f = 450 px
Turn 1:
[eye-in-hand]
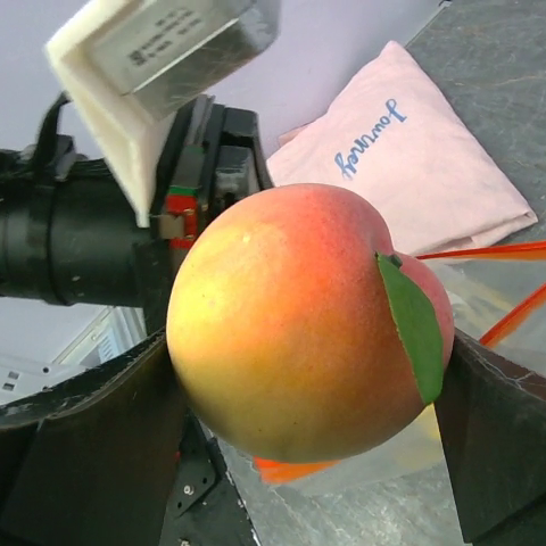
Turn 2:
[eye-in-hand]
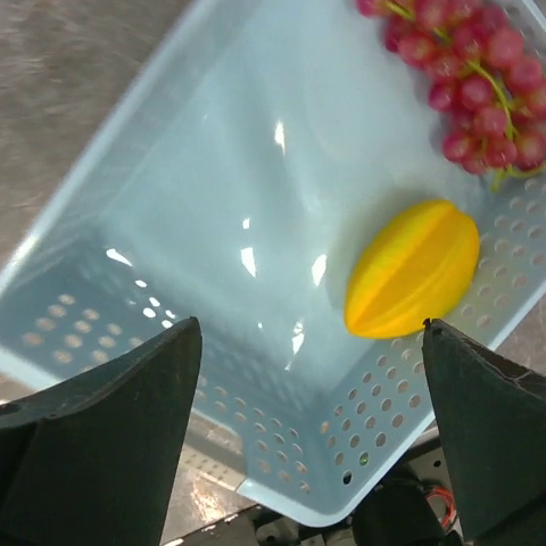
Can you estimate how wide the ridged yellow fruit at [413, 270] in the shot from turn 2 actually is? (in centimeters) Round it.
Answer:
6
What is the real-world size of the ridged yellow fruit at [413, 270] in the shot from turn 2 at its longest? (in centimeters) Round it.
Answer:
9
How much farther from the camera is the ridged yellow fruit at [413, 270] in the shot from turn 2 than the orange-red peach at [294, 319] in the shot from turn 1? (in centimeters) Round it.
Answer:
16
